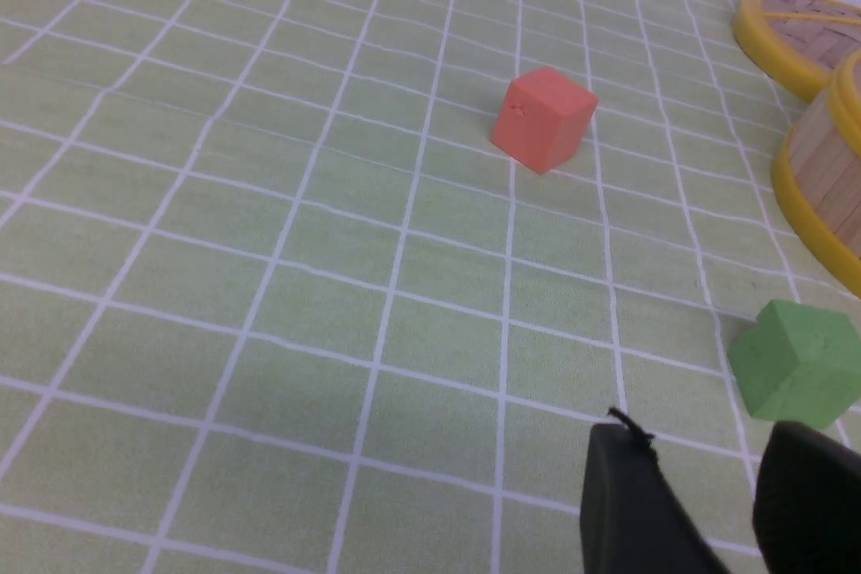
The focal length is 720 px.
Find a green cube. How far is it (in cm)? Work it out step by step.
Location: (801, 370)
Endpoints: (747, 411), (850, 318)
Size in the image = sqrt((850 - 747)**2 + (411 - 318)**2) = 139 px
Real size ~ 5.4 cm
Distance = focal length * real size / size in the image = 720 * 5.4 / 139 = 28.0 cm
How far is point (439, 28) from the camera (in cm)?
45.7
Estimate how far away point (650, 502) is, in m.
0.091
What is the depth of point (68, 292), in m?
0.249
